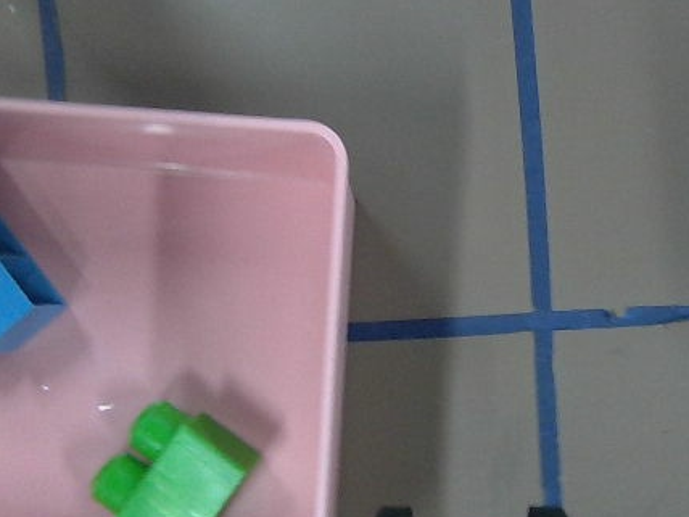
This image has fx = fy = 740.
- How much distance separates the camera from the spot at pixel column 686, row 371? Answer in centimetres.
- It's 36 centimetres away.
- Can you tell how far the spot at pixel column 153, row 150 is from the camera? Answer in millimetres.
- 350 millimetres or so.
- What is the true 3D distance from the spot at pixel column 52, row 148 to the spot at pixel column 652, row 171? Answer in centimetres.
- Around 29 centimetres, point to point.
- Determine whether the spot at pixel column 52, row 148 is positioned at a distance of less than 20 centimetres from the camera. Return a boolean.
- false
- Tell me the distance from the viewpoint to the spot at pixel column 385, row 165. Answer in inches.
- Estimated at 15 inches.
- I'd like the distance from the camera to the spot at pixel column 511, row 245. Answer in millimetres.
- It's roughly 369 millimetres from the lens.
